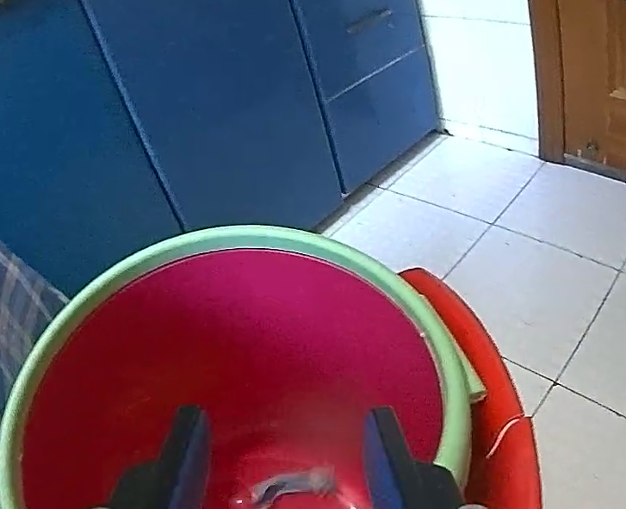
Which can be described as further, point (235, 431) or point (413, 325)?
point (235, 431)

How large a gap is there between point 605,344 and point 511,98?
665mm

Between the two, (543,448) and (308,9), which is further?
(308,9)

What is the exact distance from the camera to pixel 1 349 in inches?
13.45

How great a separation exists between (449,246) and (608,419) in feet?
1.627

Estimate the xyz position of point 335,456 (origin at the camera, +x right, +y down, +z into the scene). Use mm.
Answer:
(20, 172, 429)

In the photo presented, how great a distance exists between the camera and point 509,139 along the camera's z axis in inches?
49.94

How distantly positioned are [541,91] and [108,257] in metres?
0.979

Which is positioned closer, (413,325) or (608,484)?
(413,325)

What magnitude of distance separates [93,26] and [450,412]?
74.3 centimetres

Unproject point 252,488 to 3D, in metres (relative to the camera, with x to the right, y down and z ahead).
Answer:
(-0.053, 0.211, 0.441)

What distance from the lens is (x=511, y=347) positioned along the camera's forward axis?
2.769ft

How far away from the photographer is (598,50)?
93.7 cm

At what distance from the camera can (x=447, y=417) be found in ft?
0.700

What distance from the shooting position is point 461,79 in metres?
1.257

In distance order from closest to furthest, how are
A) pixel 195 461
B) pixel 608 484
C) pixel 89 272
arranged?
pixel 195 461, pixel 608 484, pixel 89 272

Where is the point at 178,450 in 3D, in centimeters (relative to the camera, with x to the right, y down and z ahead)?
(-2.5, 3.7, 9.3)

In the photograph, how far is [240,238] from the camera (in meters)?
0.329

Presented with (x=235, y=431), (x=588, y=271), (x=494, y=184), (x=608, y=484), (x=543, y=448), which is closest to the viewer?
(x=235, y=431)

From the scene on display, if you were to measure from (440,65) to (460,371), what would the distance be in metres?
1.206

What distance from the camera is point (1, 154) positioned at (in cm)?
66.1

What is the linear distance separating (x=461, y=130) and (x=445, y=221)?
367mm

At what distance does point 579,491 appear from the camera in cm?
61.9
